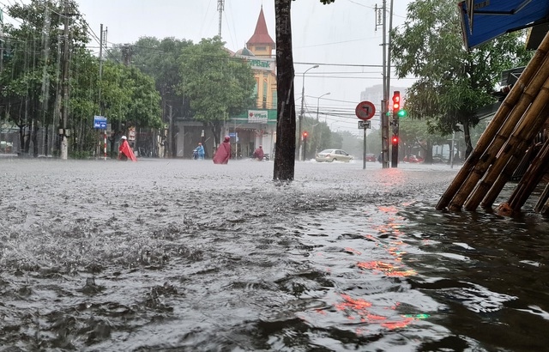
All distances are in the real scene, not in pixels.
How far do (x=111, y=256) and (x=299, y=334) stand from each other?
129 centimetres

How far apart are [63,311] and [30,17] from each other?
111 feet

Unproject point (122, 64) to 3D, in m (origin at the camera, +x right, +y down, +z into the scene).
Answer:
(-11.62, -8.47, 39.97)

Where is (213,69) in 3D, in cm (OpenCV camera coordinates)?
(-547, -953, 4675)

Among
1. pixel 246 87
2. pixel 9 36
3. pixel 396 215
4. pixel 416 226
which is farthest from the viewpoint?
pixel 246 87

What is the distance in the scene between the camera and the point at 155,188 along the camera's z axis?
24.3 ft

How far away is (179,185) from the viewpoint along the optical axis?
8.18m

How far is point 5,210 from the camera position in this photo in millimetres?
4297

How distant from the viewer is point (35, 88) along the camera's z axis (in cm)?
3027

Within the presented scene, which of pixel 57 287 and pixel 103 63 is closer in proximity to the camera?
pixel 57 287

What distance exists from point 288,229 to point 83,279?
5.47ft

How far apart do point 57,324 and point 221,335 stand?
46cm

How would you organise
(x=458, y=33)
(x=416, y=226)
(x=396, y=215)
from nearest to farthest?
(x=416, y=226) < (x=396, y=215) < (x=458, y=33)

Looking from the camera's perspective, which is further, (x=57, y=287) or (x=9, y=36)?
(x=9, y=36)

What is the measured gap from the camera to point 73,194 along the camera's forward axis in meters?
6.09

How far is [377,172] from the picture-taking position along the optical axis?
18031 mm

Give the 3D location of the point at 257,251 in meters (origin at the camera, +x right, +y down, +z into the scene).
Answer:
(-0.08, 0.37, 2.55)

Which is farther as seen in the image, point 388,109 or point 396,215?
point 388,109

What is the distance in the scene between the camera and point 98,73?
32.7 m

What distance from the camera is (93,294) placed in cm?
175

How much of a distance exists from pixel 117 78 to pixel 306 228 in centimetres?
3425

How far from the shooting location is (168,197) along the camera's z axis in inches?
232

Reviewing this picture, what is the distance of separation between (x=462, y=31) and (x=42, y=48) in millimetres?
28425
